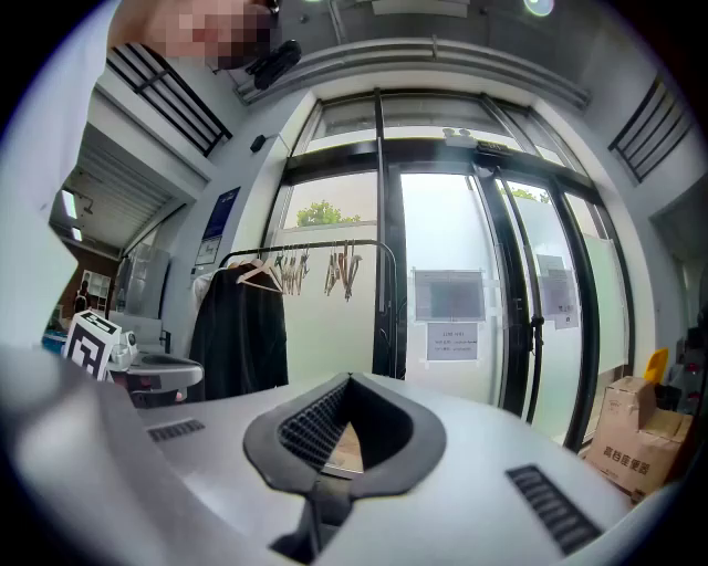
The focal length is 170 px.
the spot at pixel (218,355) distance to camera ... 56.0 centimeters
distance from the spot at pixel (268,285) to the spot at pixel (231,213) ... 70.2 centimeters
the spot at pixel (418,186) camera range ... 108.3 centimeters
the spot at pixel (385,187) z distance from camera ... 106.4 centimeters
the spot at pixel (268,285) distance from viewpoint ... 80.4 centimeters
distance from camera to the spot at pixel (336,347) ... 93.7 centimeters
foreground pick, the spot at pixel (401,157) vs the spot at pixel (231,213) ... The spot at pixel (231,213)
